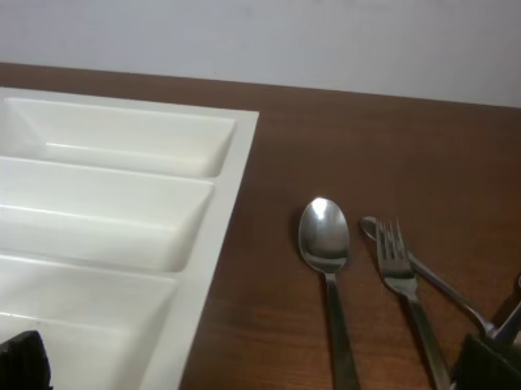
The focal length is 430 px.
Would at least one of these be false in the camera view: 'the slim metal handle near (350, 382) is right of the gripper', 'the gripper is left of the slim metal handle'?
no

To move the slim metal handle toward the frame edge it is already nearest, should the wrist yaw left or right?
left

